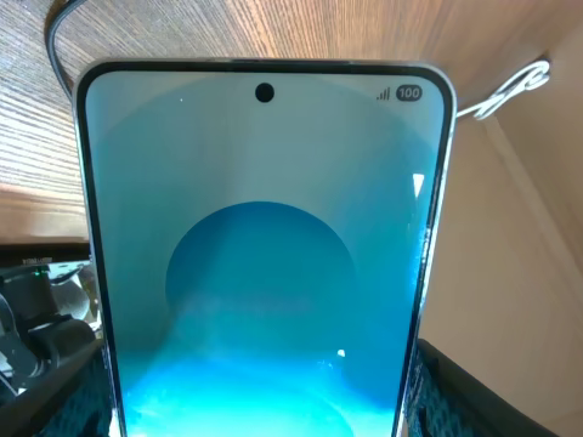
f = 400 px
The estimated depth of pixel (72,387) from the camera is 2.8 in.
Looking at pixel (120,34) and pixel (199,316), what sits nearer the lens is pixel (199,316).
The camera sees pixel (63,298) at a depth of 18.9 in.
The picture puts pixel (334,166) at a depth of 3.0 in.
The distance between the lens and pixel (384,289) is 3.3 in.
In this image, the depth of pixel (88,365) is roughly 3.0 in.
